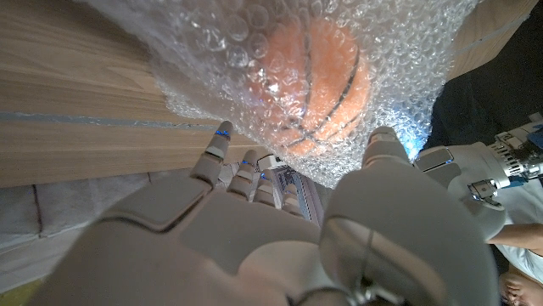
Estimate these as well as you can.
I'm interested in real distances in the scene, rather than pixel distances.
I want to know how far pixel (115, 37) is from pixel (139, 88).
Answer:
Roughly 6.3 centimeters
What's the camera depth reading for pixel (95, 176)?
Answer:
Roughly 39.4 centimeters
Pixel (120, 161) or pixel (115, 37): which one is farther away from the camera?
Answer:
Pixel (120, 161)
Compared with pixel (277, 185), is pixel (115, 167) farther from the camera? (Y/N)
Answer:
N
Which of pixel (488, 204) or pixel (139, 88) is the shorter distance from the camera?
Answer:
Pixel (139, 88)
In three-dimensional space, how far apart are pixel (488, 204) and pixel (120, 161)?
Answer:
Roughly 57.6 centimeters
I need the actual distance from pixel (95, 176) to pixel (115, 167), not the on-screen one.
Answer:
Roughly 6.1 centimeters
